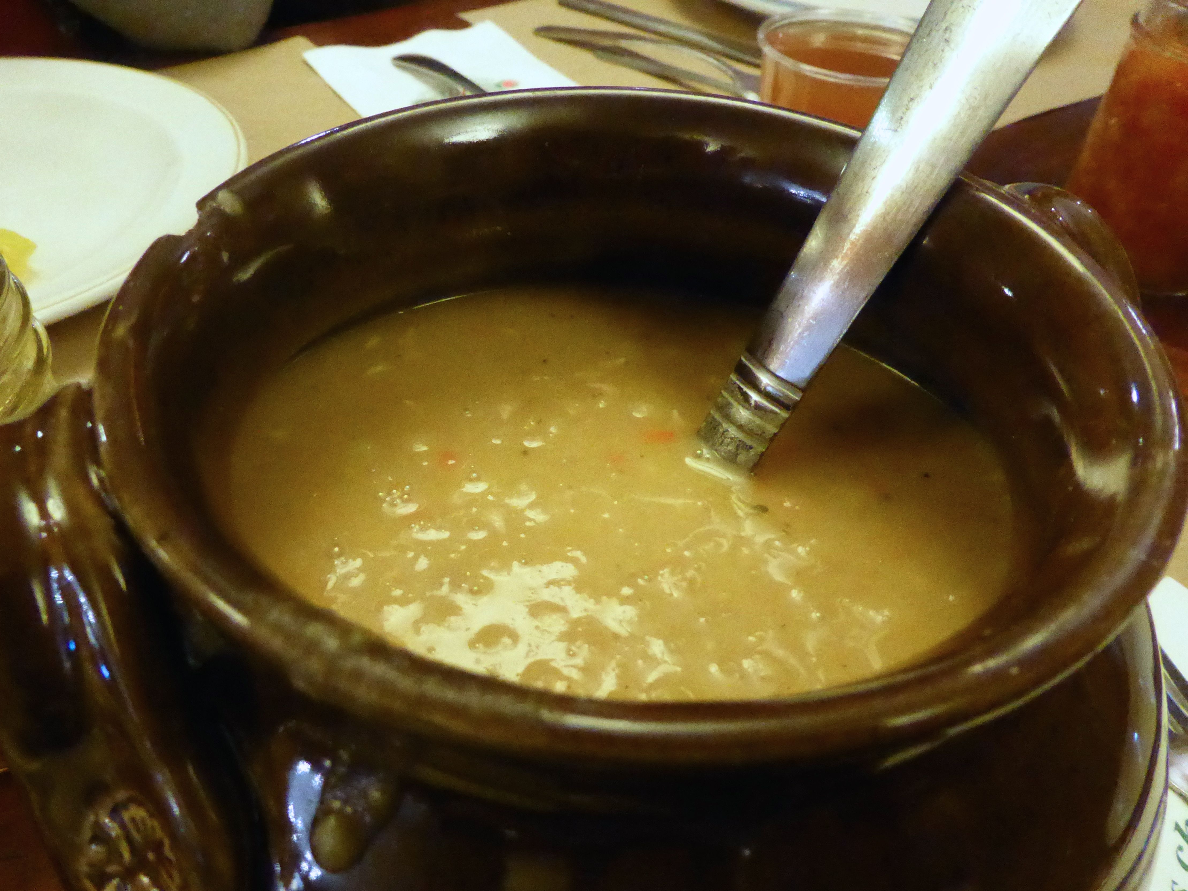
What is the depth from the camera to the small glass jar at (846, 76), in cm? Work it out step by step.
Edge pixels: (757, 38), (910, 38)
Real span across the line of sight ≈ 6.4 cm
Span in pixels = 910 - 757 = 153 px
Focal length ≈ 940 px
Depth = focal length × real span / span in pixels = 940 × 6.4 / 153 = 39.3 cm
